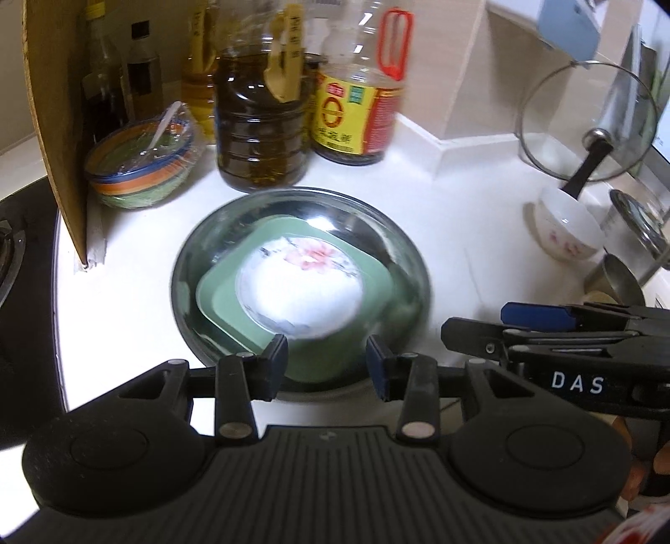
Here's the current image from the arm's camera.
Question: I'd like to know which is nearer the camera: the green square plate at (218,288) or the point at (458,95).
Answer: green square plate at (218,288)

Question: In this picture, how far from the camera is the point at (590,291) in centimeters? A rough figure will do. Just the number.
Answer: 31

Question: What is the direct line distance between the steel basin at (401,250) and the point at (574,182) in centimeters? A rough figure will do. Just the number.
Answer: 48

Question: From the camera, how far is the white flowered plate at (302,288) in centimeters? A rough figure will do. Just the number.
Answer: 27

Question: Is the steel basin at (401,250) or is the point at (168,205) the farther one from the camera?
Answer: point at (168,205)

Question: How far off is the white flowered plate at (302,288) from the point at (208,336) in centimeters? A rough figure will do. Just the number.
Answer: 9

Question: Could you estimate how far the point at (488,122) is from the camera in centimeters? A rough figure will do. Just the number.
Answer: 42

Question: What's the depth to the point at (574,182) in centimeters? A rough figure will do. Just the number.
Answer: 45

